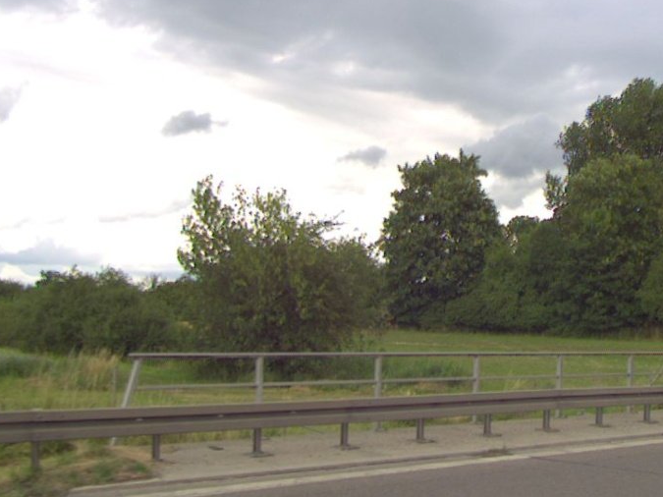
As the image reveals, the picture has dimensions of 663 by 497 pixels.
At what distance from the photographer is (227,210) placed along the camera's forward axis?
4041 centimetres

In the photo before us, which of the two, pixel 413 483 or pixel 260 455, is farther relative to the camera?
pixel 260 455

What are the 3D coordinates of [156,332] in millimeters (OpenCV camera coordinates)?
(-9663, 4506, 54374)

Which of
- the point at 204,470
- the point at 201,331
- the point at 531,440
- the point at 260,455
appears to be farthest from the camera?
the point at 201,331

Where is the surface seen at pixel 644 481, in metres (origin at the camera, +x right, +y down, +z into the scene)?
(3.26, 2.33, 9.85)

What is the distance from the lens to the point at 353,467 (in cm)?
1110

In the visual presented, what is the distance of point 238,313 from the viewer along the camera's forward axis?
1588 inches

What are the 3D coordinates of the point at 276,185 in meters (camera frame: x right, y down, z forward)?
(-2.20, -2.43, 39.95)

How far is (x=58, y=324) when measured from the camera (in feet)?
188

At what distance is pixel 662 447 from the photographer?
13.0 m

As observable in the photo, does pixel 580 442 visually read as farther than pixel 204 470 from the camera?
Yes

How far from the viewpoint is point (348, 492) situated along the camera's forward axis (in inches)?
364

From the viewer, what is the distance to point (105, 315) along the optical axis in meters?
55.7

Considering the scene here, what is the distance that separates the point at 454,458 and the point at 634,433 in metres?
4.21

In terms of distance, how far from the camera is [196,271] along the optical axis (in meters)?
39.5

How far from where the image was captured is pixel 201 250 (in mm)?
42113

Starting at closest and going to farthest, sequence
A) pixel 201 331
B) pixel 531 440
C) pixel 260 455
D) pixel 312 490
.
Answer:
pixel 312 490
pixel 260 455
pixel 531 440
pixel 201 331

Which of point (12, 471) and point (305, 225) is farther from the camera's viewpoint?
point (305, 225)

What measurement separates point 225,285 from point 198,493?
3226 centimetres

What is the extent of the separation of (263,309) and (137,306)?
61.4 ft

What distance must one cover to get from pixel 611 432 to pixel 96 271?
4975cm

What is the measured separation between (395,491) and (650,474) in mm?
3076

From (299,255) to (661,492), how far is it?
102 ft
